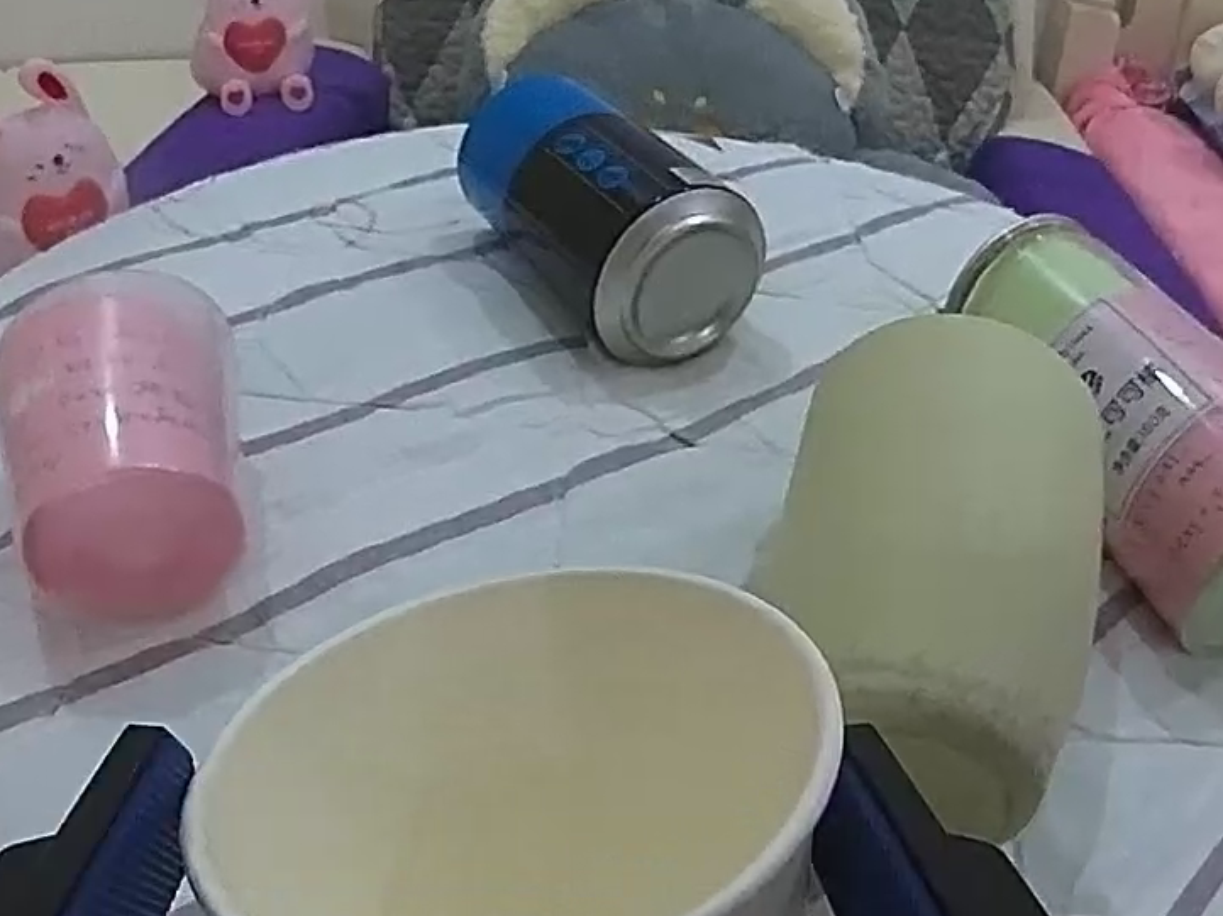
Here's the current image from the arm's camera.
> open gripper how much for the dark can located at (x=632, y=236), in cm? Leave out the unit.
5.9
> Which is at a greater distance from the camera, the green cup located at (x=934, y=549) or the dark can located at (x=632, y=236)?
dark can
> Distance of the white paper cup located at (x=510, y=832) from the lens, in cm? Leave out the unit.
13.4
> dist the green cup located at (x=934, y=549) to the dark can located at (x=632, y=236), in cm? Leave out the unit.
15.1
